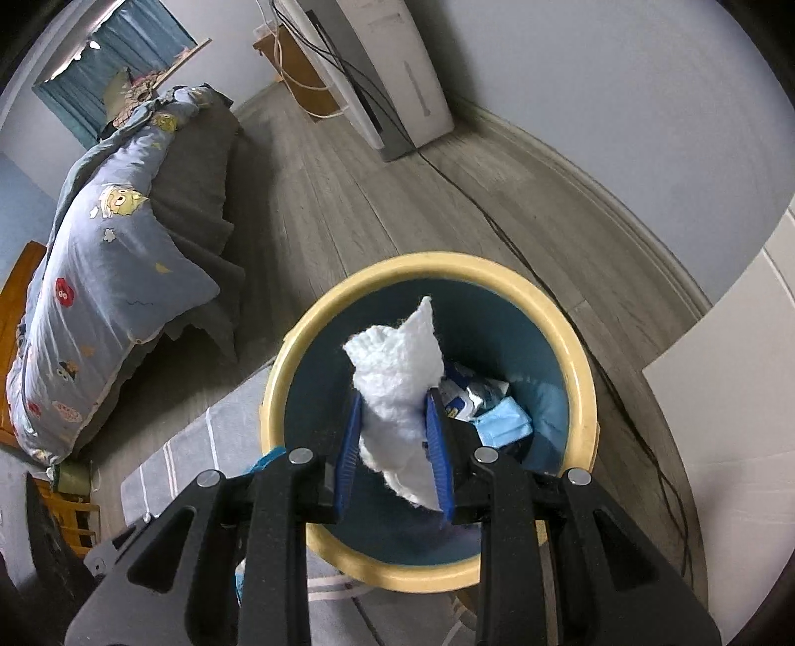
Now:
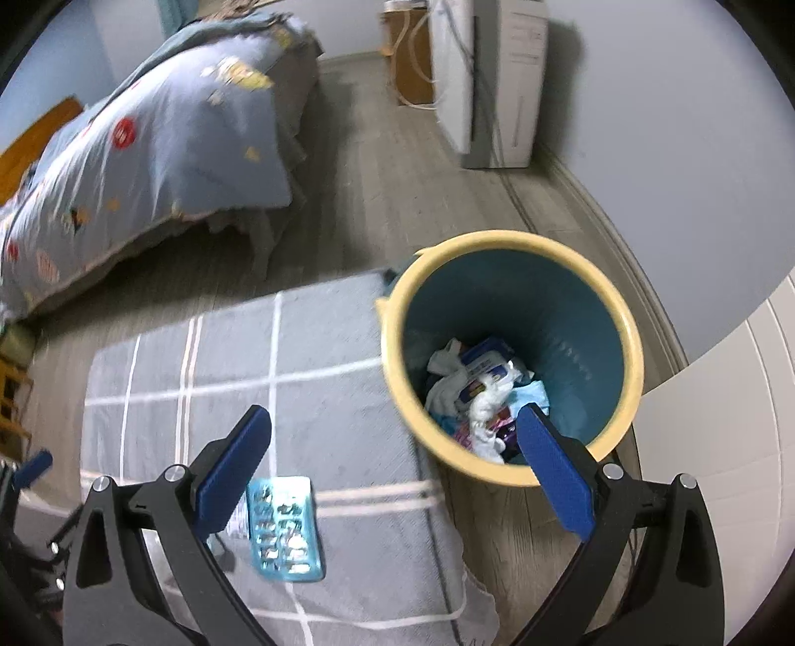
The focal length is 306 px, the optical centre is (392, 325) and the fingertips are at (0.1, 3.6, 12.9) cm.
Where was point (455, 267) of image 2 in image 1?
[332, 333]
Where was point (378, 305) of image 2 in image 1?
[259, 415]
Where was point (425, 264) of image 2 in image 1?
[285, 355]
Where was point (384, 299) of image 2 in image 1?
[261, 408]
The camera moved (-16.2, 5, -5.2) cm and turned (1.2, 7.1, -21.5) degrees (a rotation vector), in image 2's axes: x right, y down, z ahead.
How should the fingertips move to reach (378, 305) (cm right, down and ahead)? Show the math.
Match in image 1: (259, 415)
Lens distortion: too large to triangulate
Depth ≈ 28.7 cm
Right of the camera = (x − centre x) × depth / focal length = (378 − 392) × 28.7 / 306 = -1.3 cm
Down from the camera = (y − centre y) × depth / focal length = (305 − 325) × 28.7 / 306 = -1.9 cm
Offset = (right, down, depth) − fingertips = (-1.3, -1.9, 28.7) − (0.1, 3.6, 12.9) = (-1.4, -5.5, 15.8) cm
Is that point where the fingertips would close? no
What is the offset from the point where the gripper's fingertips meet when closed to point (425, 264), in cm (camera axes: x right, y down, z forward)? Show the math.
Match in image 1: (285, 355)
Lens distortion: small
With the camera's turn undone = (285, 355) rotated by (-1.2, -7.1, 21.5) degrees = (236, 312)
Disparity in x = 236 − 425 = -189 px
Pixels from centre = 236 − 392 = -156 px
Depth = (focal length × move right − pixels from centre × move ahead) / disparity = (306 × (-16.2) − (-156) × (-5.2)) / (-189) = (-4957.2 − 811.2) / (-189) = -5768.4 / (-189) = 30.5 cm
Right of the camera = (x − centre x) × depth / focal length = (425 − 392) × 30.5 / 306 = 3.3 cm
Down from the camera = (y − centre y) × depth / focal length = (264 − 325) × 30.5 / 306 = -6.1 cm
Offset = (right, down, depth) − fingertips = (3.3, -6.1, 30.5) − (0.1, 3.6, 12.9) = (3.2, -9.7, 17.6) cm
Is that point where the fingertips would close? no
